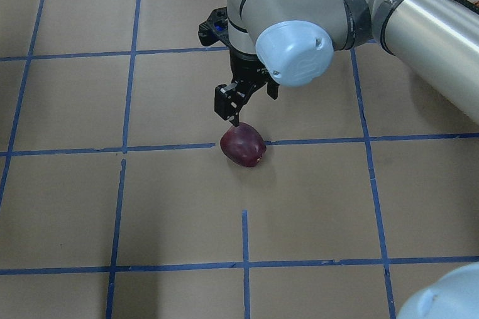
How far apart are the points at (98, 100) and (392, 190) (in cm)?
63.2
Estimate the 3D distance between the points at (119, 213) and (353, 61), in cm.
58.2
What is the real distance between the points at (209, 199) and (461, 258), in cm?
46.1
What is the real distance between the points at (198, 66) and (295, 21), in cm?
52.4
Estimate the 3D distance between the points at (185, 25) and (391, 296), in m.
0.71
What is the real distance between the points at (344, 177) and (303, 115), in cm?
15.4
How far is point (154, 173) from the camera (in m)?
0.87
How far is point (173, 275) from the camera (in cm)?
78.5
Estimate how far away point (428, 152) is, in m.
0.86
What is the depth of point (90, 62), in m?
0.99
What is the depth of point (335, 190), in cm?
83.4
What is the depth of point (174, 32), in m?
1.01
